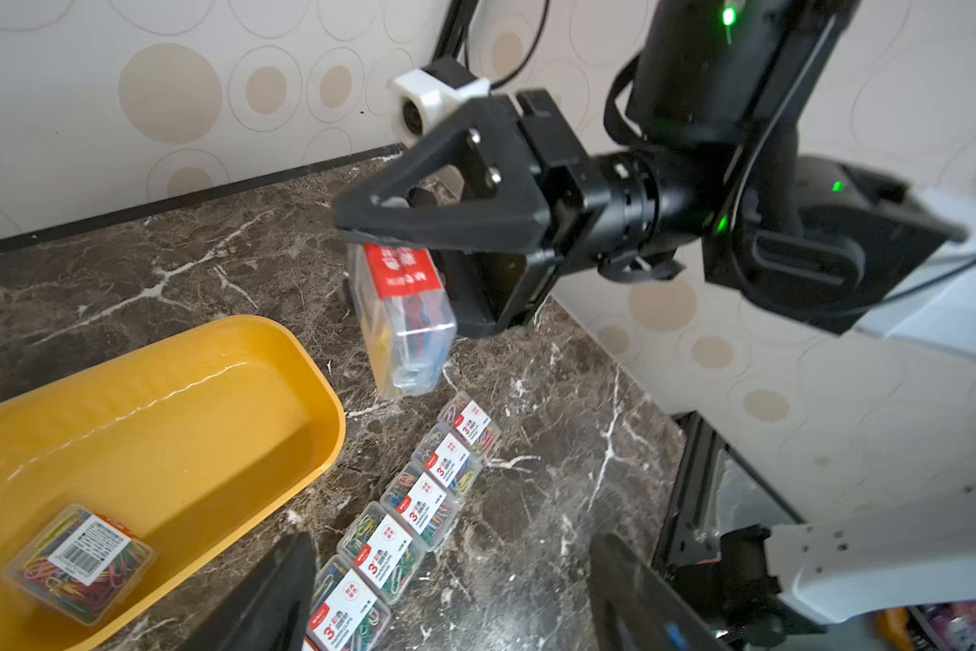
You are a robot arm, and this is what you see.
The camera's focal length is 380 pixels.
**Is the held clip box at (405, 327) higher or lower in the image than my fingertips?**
higher

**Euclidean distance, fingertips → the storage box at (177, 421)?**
about 35.2 cm

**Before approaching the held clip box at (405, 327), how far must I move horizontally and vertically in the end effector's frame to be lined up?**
left: 1.6 cm, up: 3.0 cm

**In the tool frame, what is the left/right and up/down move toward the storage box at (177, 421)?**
left: 24.8 cm, down: 13.1 cm

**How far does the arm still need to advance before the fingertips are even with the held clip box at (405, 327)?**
about 5.9 cm

